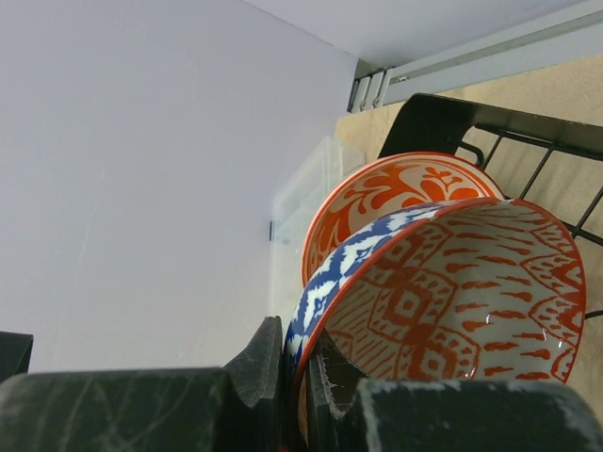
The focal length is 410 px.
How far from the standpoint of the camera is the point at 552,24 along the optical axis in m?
0.27

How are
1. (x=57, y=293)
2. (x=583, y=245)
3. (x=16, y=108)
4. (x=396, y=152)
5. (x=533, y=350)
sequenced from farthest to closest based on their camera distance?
(x=57, y=293) → (x=16, y=108) → (x=396, y=152) → (x=583, y=245) → (x=533, y=350)

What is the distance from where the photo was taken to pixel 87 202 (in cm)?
42.2

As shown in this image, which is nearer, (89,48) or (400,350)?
(400,350)

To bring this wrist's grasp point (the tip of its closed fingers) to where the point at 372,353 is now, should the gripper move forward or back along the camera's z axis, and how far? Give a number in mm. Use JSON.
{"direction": "forward", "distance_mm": 20}

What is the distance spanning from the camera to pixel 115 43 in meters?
0.41

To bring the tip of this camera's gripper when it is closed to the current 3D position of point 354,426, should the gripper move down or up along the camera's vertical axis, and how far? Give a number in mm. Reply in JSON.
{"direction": "up", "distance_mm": 17}

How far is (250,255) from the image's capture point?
19.20 inches

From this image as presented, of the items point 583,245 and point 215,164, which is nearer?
point 583,245

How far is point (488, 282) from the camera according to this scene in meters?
0.16

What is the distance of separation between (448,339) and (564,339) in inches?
1.63

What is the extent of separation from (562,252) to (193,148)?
1.265ft

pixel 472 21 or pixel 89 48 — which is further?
pixel 89 48

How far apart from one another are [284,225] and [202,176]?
0.11 metres

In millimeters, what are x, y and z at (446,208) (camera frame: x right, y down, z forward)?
(40, -5, 113)

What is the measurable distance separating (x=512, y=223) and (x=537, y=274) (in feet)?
0.08

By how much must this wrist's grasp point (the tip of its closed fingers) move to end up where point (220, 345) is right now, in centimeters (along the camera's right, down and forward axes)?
(-9.5, 10.6, 34.6)

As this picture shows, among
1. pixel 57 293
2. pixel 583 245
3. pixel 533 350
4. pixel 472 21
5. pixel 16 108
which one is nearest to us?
pixel 533 350

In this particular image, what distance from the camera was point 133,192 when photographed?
0.43 meters

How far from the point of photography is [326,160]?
0.40m

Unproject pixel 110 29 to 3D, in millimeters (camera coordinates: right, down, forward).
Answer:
(-190, -195, 405)

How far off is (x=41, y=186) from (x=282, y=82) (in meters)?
0.28

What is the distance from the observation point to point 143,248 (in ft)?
1.47

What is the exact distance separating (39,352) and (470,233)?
1.506 feet

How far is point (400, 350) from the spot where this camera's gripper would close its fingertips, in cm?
5.1

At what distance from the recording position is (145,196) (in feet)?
1.44

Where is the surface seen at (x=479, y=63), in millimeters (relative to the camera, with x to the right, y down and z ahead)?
(140, -128, 322)
